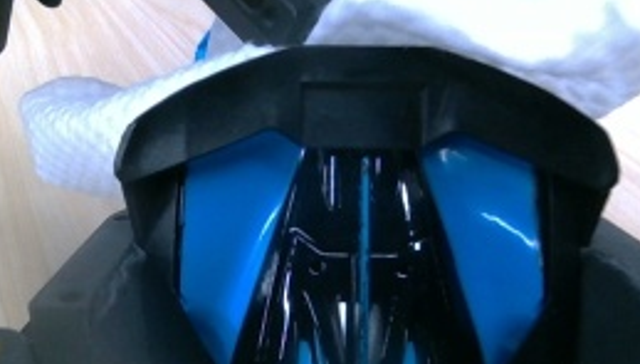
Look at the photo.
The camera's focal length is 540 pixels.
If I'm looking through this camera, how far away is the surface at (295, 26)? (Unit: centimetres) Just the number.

9.1

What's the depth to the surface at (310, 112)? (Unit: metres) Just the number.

0.072

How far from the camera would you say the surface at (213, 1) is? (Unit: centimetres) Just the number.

9.8

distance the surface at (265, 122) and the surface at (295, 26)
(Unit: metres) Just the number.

0.027

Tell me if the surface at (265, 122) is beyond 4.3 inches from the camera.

Nope.

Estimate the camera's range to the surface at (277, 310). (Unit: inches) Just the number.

3.1

